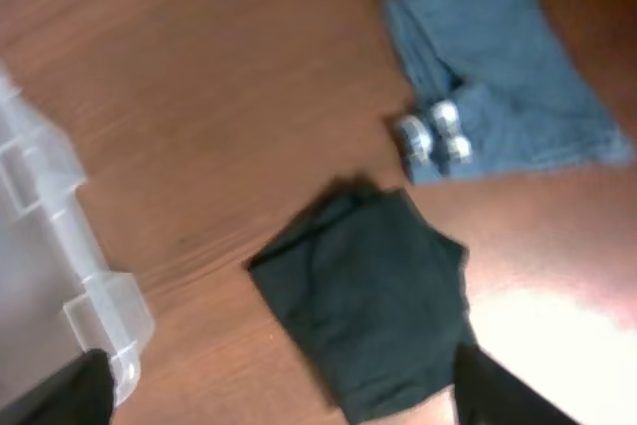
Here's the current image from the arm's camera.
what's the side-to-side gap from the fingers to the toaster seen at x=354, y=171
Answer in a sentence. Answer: No toaster in view, so I can't say.
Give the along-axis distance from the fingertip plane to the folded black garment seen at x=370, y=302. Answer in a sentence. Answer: It's 26.9cm.
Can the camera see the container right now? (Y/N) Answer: Y
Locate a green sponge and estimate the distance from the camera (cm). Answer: I can't see the green sponge here.
